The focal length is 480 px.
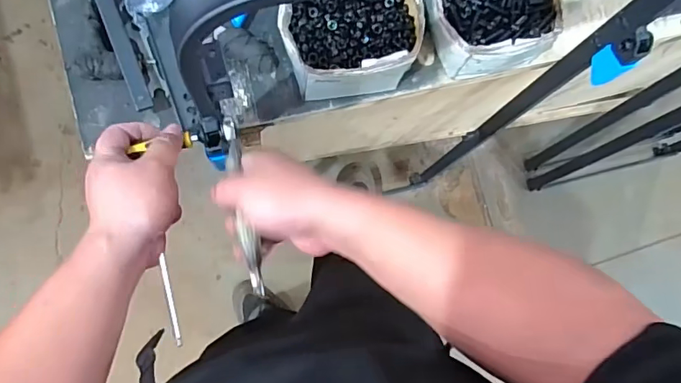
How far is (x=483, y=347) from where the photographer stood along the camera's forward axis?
0.352 metres

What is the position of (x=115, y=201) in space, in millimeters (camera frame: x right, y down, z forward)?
(-180, 8, 389)

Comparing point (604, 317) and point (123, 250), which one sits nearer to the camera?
point (604, 317)

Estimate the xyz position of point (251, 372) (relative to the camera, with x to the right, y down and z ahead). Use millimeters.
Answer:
(-60, 123, 331)

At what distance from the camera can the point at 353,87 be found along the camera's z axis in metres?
0.593

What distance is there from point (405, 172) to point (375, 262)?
3.483ft

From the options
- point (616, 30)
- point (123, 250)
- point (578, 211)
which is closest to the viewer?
point (123, 250)

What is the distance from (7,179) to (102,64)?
0.931 m

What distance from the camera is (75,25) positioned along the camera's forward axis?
1.877 feet

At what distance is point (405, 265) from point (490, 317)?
6.8 cm

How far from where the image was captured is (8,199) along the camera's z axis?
1282mm

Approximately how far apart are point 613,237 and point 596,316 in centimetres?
143.5

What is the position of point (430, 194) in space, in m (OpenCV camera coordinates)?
(0.263, 0.008, 1.422)

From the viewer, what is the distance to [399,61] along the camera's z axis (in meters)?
0.561

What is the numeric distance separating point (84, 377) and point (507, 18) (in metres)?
0.589

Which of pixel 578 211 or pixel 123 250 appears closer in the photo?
pixel 123 250

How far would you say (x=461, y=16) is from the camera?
0.598m

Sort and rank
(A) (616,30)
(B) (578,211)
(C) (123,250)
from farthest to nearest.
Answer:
(B) (578,211) > (A) (616,30) > (C) (123,250)

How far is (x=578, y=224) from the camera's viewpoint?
4.755 feet

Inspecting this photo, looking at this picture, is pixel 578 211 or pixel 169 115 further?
pixel 578 211

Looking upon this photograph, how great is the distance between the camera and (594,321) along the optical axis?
0.310m

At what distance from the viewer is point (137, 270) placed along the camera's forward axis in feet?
1.290

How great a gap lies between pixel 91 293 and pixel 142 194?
0.084m
